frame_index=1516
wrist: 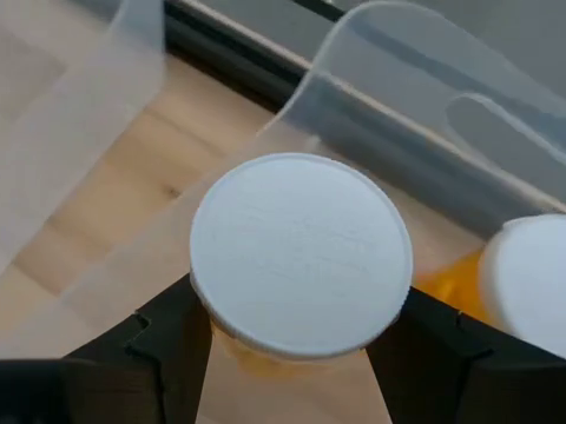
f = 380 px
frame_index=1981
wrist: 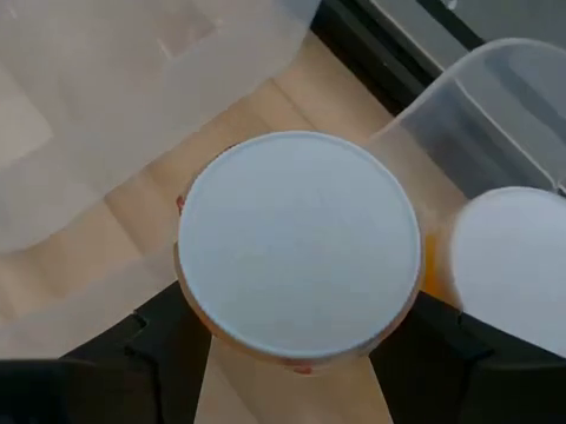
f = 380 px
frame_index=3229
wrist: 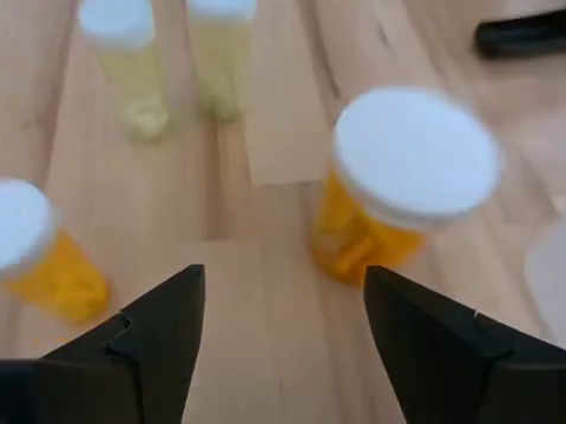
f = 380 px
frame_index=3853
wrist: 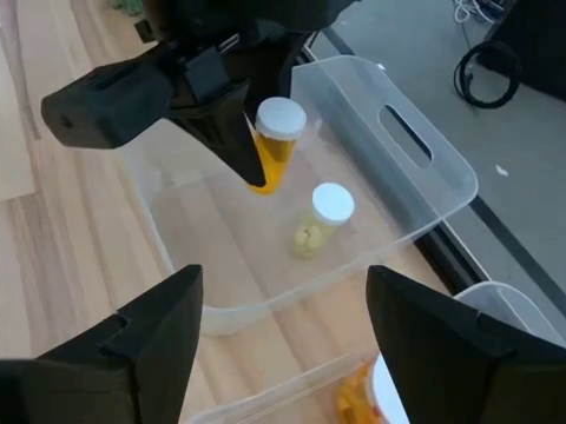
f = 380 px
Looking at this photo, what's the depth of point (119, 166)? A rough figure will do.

Roughly 293 millimeters

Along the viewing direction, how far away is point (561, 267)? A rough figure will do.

Roughly 1399 millimeters

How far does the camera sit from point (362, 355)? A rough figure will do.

Roughly 254 millimeters

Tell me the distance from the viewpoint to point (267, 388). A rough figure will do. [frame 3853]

Roughly 230 millimeters

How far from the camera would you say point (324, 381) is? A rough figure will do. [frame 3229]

Roughly 137 millimeters

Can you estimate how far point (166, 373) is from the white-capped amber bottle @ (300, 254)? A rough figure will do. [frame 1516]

Roughly 33 millimeters

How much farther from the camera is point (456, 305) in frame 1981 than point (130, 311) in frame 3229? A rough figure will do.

20 millimeters

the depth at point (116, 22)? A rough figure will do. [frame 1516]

Roughly 206 millimeters

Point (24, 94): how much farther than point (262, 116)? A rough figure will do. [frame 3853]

Roughly 105 millimeters

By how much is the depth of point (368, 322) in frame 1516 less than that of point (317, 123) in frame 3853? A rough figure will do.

280 millimeters

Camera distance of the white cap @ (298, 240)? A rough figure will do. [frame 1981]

Roughly 69 millimeters

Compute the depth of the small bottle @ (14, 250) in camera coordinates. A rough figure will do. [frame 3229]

Roughly 86 millimeters

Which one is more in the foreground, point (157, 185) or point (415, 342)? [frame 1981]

Point (415, 342)

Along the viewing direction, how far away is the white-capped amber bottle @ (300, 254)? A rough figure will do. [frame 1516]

Roughly 78 millimeters

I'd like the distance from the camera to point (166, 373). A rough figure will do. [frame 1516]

Roughly 62 millimeters

